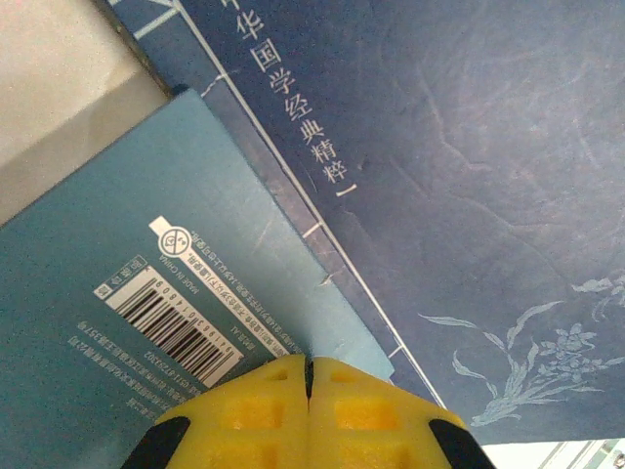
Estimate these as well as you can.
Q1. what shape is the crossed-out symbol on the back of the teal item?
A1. It's a circle.

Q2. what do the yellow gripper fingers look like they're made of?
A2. They look like molded plastic or a similar rubbery material.

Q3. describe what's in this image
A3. A yellow two-finger gripper is over a teal item with a barcode, which lies against a dark blue book cover with white Chinese characters and a pale flower design.

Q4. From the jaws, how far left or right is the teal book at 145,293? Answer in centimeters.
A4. left by 3.0 centimetres

